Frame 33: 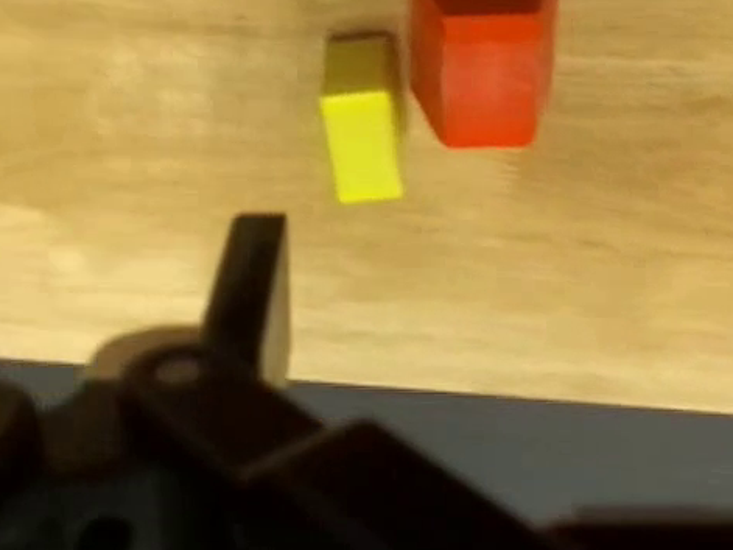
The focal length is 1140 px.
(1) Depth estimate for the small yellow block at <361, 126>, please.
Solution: roughly 30.1 cm
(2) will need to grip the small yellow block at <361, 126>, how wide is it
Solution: roughly 2.0 cm
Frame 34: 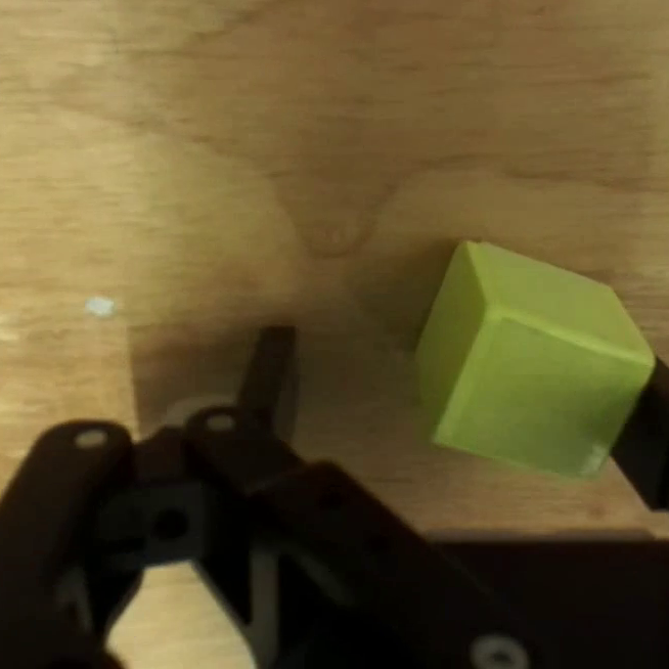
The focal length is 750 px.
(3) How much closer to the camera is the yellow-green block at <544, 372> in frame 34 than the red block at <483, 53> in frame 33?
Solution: 15.5 cm
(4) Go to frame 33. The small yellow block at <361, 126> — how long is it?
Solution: roughly 4.7 cm
